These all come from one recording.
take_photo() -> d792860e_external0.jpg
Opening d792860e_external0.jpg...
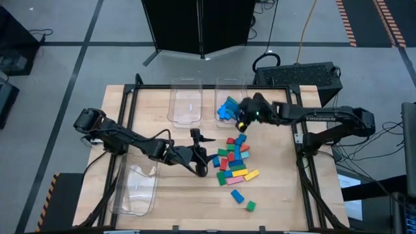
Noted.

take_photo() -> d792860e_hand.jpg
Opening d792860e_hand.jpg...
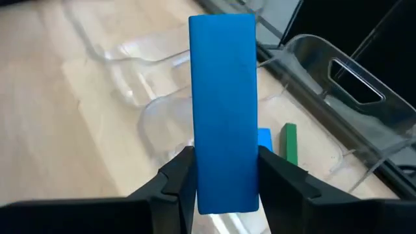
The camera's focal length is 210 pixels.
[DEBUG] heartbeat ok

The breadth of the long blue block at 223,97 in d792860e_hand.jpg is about 3 centimetres.
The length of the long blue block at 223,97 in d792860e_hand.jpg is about 9 centimetres.
